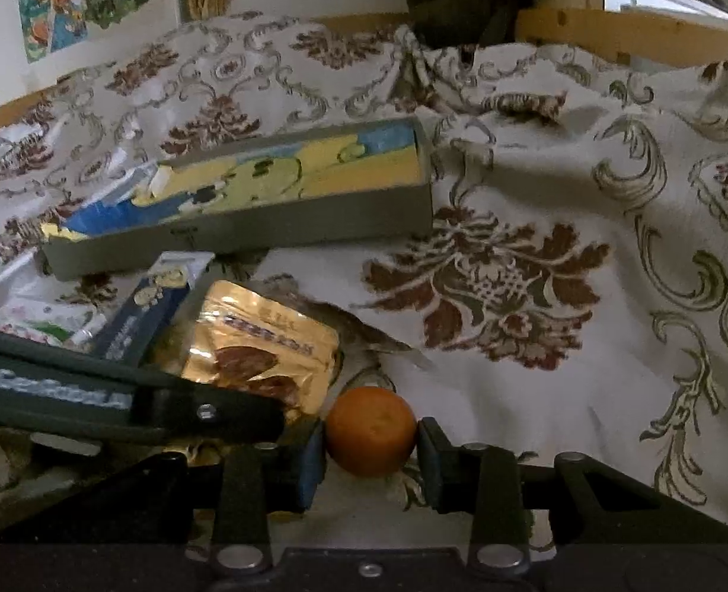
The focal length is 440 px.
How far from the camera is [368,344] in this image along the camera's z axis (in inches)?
9.23

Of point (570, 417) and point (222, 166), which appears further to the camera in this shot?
point (222, 166)

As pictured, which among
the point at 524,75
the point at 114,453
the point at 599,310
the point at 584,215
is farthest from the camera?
the point at 524,75

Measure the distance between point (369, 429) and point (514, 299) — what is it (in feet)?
0.495

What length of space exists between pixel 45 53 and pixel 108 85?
658 millimetres

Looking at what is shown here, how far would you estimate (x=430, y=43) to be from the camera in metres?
0.817

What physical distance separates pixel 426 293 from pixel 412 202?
0.069 metres

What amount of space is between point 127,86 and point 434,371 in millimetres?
807

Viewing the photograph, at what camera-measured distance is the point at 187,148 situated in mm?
624

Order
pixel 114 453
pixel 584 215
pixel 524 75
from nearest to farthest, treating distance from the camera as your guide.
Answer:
pixel 114 453 < pixel 584 215 < pixel 524 75

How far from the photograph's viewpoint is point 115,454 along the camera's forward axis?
6.71 inches

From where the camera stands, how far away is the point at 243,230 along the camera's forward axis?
311mm

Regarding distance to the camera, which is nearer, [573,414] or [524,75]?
[573,414]

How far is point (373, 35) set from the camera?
97.2 cm

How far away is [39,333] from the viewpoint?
0.252m

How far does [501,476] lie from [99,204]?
490 millimetres

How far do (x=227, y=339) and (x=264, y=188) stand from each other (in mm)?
308

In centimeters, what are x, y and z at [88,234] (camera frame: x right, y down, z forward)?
(-28.0, -6.6, 38.7)

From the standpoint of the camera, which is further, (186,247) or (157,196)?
(157,196)

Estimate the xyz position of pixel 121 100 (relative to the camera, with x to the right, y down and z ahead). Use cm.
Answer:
(-44.0, -36.2, 66.6)

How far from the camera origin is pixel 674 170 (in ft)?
0.729

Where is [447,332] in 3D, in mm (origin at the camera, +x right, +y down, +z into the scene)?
(46, 20, 240)

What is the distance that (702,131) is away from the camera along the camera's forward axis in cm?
22.3
